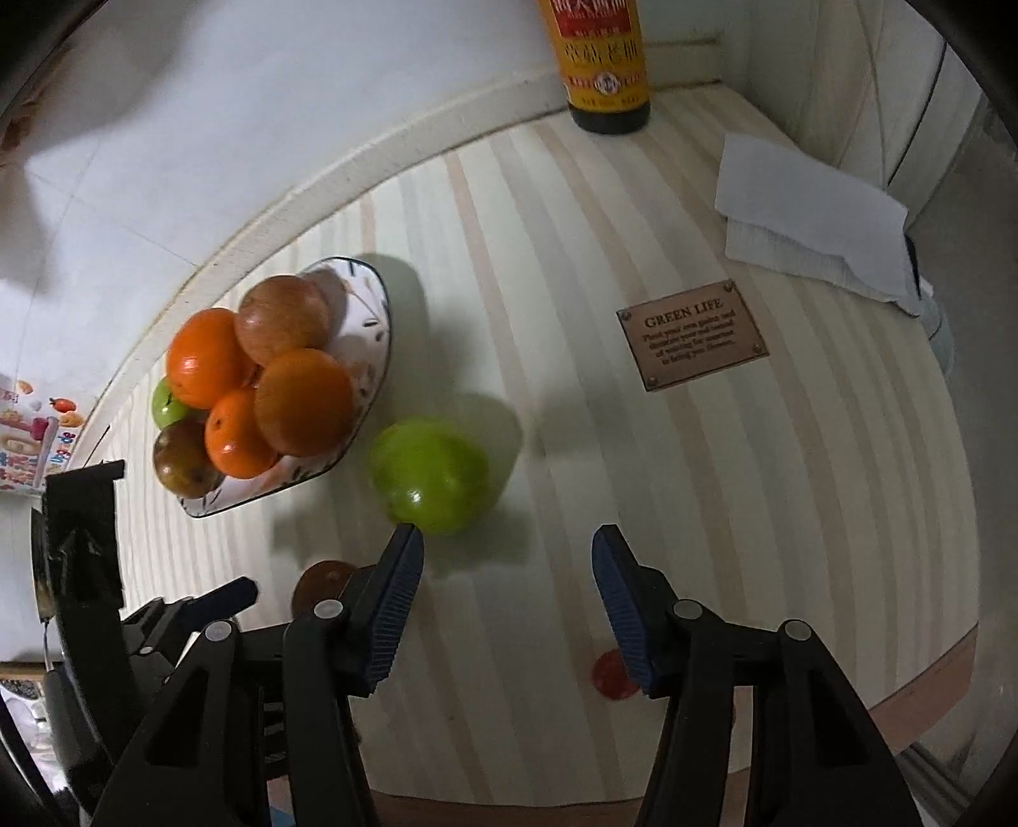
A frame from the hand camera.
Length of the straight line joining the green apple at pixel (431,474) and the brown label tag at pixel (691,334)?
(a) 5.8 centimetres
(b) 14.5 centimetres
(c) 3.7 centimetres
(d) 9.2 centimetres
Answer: (b) 14.5 centimetres
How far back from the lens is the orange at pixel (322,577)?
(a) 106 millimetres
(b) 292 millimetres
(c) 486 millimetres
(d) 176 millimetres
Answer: (d) 176 millimetres
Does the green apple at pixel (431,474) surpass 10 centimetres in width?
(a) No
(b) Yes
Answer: (a) No
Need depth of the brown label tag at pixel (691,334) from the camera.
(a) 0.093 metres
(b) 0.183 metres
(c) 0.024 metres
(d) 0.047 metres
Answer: (b) 0.183 metres
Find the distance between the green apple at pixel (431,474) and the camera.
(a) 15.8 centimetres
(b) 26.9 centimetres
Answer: (a) 15.8 centimetres
